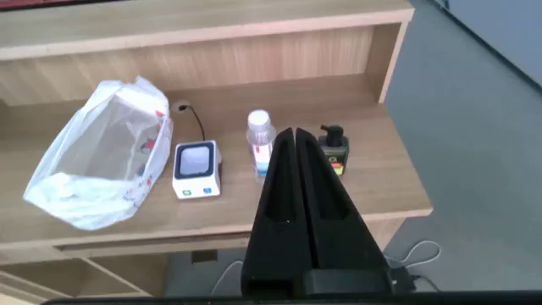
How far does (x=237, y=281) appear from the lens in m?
1.08

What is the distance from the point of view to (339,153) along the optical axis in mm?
608

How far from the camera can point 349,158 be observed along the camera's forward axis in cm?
68.8

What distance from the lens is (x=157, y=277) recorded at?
1100 mm

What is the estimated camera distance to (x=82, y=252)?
0.63 metres

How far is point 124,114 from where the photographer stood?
2.172 feet
